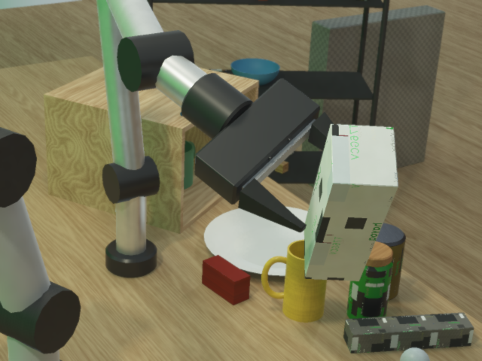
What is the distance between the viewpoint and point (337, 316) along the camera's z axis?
4.841 ft

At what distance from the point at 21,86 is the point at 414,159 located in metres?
1.982

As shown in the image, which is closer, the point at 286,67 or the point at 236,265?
the point at 236,265

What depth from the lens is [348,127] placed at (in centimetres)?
96.4

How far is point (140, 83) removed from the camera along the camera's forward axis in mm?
1099

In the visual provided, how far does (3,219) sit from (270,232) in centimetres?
71.7

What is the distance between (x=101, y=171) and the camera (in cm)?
172.3

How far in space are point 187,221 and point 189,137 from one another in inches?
11.51

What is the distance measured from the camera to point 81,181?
1754 millimetres

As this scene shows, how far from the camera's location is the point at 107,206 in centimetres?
174.7

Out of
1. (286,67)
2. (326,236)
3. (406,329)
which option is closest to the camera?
(326,236)

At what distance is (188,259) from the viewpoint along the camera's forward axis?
1612 mm

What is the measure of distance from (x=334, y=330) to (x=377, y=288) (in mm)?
95

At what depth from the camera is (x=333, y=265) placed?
1.089 meters

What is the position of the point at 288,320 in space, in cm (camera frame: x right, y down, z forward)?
(7.4, 21.7, 146.0)

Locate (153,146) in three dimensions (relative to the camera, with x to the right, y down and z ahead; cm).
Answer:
(-15.3, -6.0, 164.5)

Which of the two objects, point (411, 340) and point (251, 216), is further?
point (251, 216)
